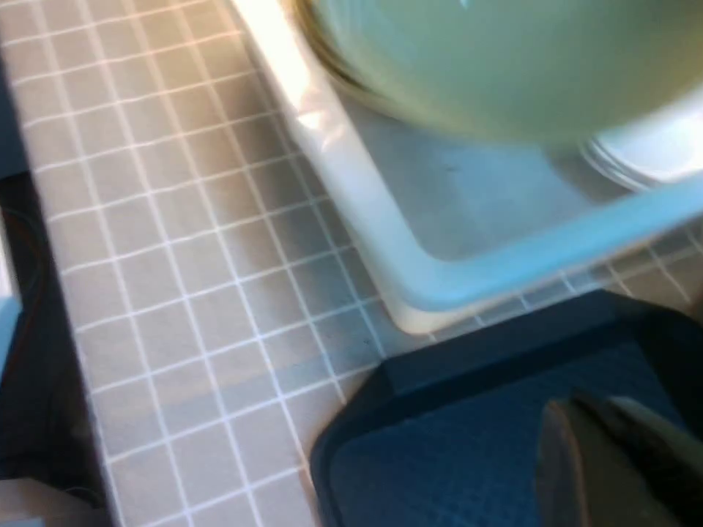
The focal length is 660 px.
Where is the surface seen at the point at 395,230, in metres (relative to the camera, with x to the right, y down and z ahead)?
(0.024, -0.018, 0.360)

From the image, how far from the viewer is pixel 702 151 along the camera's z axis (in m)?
0.519

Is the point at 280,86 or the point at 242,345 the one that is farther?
the point at 242,345

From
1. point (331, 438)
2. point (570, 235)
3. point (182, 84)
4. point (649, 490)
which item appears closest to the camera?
point (649, 490)

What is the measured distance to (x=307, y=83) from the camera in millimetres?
405

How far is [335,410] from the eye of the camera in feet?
1.493

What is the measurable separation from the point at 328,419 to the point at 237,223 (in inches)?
6.71

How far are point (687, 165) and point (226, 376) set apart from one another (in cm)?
37.9

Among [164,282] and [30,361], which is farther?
[30,361]

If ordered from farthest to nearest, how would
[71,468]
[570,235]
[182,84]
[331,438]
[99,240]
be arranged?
[71,468] > [182,84] > [99,240] > [331,438] > [570,235]

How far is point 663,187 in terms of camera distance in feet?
1.263

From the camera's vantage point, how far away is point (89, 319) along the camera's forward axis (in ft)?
1.556

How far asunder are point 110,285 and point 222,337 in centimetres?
9.3

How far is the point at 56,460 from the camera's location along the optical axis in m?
1.124

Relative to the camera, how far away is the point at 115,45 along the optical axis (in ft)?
1.967

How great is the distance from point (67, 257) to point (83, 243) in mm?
16

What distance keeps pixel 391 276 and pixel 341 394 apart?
144mm

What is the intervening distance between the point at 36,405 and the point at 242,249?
0.855 meters

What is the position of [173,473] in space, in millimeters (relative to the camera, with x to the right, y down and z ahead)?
(-115, 136, 428)

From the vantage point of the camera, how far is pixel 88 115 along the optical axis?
0.560 metres

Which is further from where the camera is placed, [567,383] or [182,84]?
[182,84]

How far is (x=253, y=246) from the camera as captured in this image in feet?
1.679

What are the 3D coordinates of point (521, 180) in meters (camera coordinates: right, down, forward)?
(0.141, -0.069, 0.554)
